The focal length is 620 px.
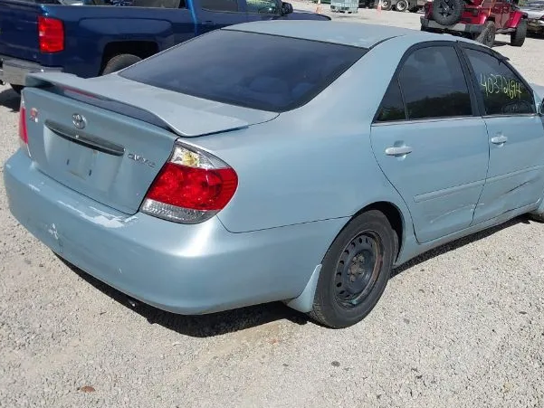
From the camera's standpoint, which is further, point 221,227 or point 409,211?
point 409,211

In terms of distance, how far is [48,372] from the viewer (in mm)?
2928

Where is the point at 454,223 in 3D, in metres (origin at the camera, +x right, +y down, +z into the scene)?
(1.19, 0.13, 3.97)

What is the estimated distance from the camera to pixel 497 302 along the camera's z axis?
3.89 meters

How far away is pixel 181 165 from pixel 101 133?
1.74 feet

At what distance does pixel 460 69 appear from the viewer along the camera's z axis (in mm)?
4004

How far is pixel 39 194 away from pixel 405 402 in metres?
2.09

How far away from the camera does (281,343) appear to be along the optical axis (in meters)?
3.27

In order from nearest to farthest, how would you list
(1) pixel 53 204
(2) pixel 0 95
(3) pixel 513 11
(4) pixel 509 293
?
(1) pixel 53 204 → (4) pixel 509 293 → (2) pixel 0 95 → (3) pixel 513 11

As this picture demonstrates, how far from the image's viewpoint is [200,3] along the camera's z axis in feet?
26.8

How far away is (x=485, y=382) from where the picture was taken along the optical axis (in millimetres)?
3082

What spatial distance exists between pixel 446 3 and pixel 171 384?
18.0m

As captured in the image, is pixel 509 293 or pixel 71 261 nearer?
pixel 71 261

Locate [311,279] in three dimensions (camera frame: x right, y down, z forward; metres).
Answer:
(0.20, 0.38, 3.08)

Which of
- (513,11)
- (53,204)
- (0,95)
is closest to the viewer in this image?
(53,204)

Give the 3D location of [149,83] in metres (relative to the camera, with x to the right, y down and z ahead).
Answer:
(-0.70, -0.69, 3.56)

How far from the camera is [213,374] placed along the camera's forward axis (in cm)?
299

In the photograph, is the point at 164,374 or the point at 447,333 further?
the point at 447,333

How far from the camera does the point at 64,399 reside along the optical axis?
9.08 feet

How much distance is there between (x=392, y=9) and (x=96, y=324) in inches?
1331

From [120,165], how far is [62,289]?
1.14 meters

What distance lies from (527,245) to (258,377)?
112 inches

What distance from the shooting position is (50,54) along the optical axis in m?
6.66
